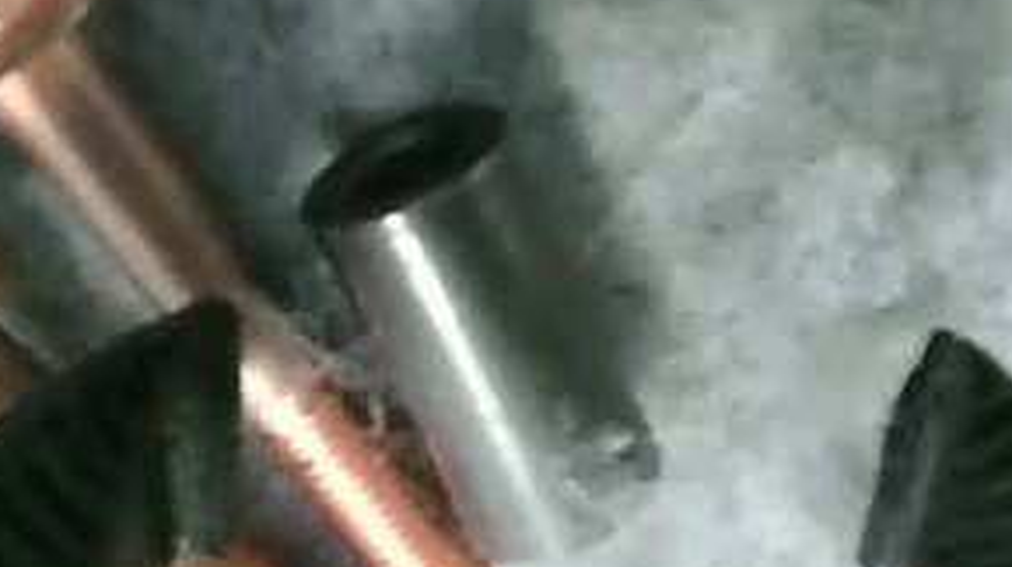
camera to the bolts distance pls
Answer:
4.8 in.
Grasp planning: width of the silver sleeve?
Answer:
0.7 in.
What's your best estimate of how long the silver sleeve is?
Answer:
1.5 in.
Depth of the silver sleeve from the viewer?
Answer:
4.8 in.
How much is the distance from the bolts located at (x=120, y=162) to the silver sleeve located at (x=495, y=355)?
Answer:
1.3 in.
